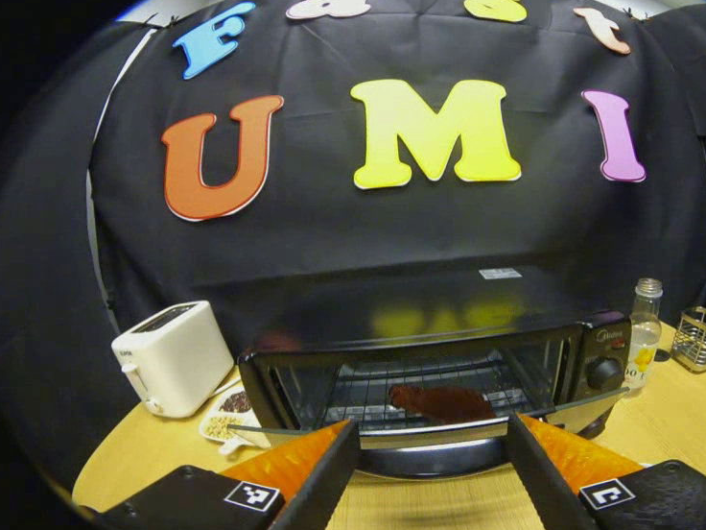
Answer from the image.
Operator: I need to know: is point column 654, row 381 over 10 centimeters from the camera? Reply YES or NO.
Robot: YES
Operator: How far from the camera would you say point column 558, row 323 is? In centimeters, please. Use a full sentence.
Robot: Point column 558, row 323 appears at a camera distance of 18.1 centimeters.
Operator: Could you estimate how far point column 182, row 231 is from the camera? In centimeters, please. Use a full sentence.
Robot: Point column 182, row 231 is at a depth of 59.7 centimeters.
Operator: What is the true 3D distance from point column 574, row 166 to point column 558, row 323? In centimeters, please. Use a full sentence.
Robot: Between point column 574, row 166 and point column 558, row 323, the distance is 52.1 centimeters.
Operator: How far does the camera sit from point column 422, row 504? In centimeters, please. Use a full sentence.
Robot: Point column 422, row 504 lies at roughly 20.0 centimeters from the camera.
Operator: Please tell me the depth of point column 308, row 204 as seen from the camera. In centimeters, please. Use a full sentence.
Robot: The distance from the camera to point column 308, row 204 is 57.3 centimeters.
